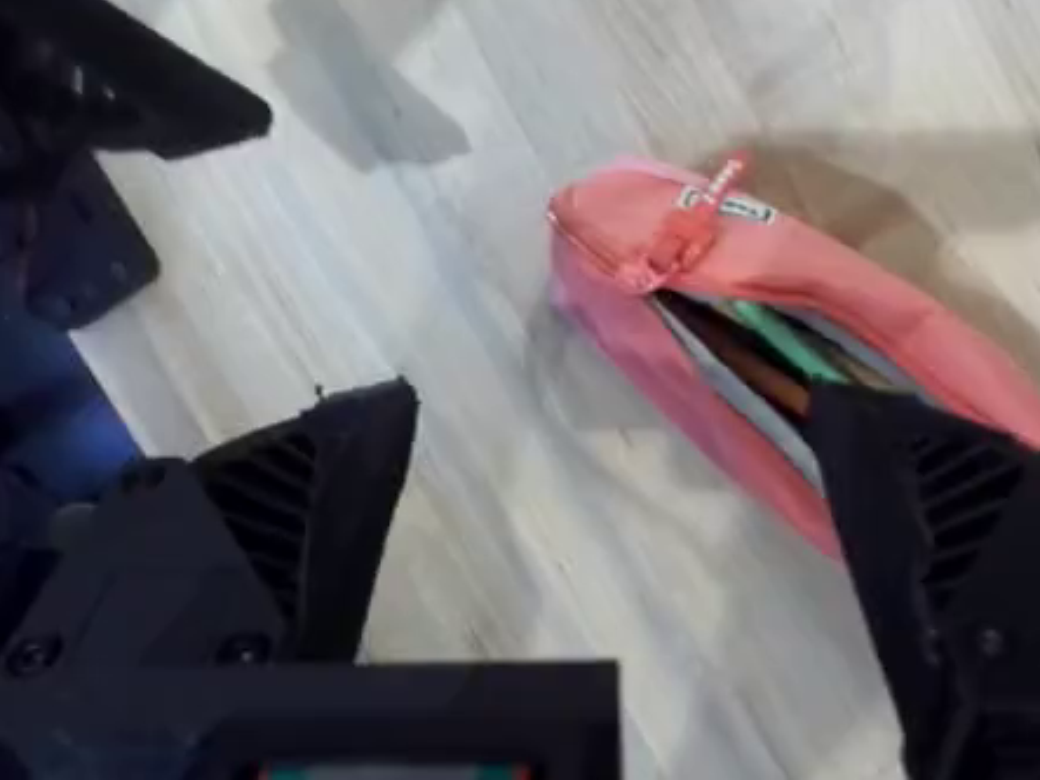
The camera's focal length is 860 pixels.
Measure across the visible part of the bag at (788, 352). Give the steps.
Real span ≈ 9.5 cm
Endpoints: (707, 452), (865, 259)
Apparent span = sqrt((865 - 707)^2 + (452 - 259)^2) = 249 px
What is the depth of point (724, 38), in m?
0.356
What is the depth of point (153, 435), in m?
0.454
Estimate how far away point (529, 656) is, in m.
0.440
